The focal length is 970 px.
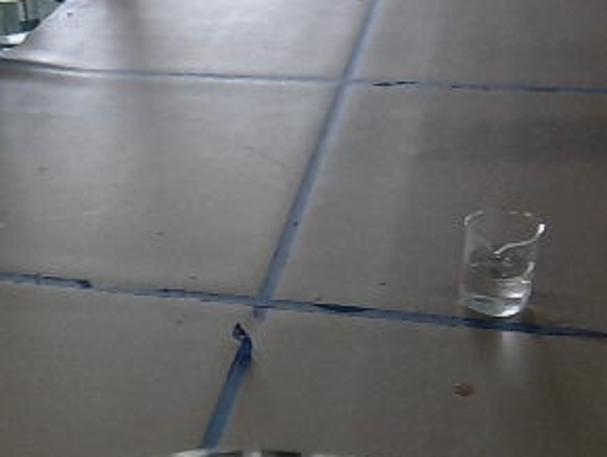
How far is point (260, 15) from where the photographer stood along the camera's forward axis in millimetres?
1268

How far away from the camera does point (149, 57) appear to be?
3.804 feet

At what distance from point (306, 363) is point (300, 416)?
53 mm

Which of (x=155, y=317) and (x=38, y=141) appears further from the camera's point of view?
(x=38, y=141)

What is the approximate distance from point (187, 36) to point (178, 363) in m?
0.66

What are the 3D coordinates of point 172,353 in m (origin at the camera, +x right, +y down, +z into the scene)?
(-0.088, 0.084, 0.651)

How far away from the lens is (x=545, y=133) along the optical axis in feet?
3.04

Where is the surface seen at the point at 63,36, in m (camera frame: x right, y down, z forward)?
(-0.303, -0.242, 1.239)

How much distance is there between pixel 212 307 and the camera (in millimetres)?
698

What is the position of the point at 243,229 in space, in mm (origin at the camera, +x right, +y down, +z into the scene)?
(-48, 1, 794)

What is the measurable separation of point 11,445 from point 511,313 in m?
0.34

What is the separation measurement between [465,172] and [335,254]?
0.17m

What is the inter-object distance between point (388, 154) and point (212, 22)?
0.45 metres

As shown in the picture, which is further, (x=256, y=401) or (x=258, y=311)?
(x=258, y=311)

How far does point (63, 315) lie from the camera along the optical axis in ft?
2.27

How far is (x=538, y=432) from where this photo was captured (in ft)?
1.89

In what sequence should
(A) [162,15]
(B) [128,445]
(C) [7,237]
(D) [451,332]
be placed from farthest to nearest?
(A) [162,15] > (C) [7,237] > (D) [451,332] > (B) [128,445]

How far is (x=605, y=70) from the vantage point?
3.435ft

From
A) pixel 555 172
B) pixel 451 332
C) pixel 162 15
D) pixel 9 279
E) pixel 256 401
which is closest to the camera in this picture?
pixel 256 401

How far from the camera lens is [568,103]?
980 mm

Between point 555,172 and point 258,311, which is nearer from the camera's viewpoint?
point 258,311

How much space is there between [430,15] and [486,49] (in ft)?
0.44

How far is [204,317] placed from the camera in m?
0.69
